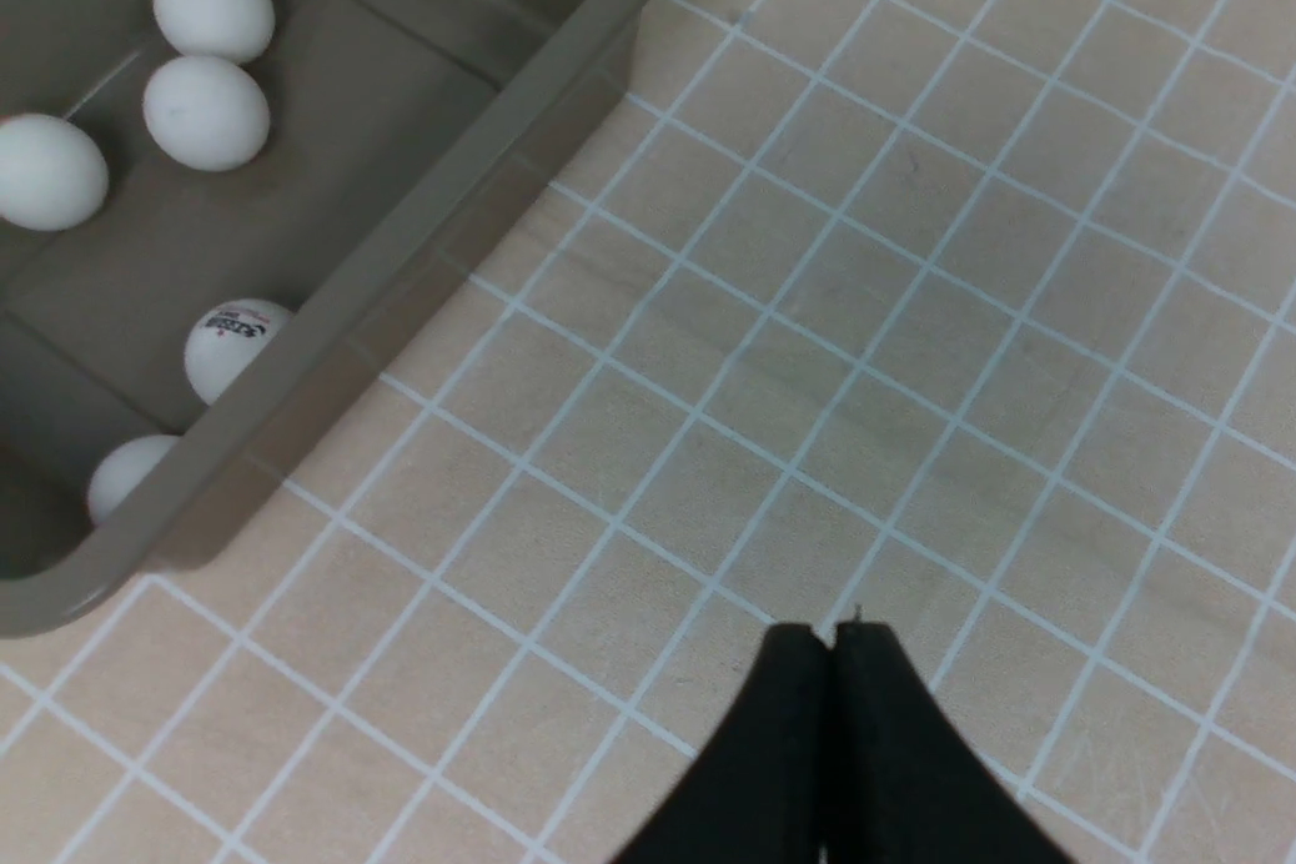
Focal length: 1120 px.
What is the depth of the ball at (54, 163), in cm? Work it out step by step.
True size ≈ 3.7 cm
Edges: (54, 117), (54, 230)
Apparent size = 230 - 117 = 113 px
Depth = focal length · true size / apparent size = 1120 · 3.7 / 113 = 36.7 cm
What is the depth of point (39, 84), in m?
0.401
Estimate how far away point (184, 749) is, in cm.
34.4
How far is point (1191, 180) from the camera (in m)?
0.425
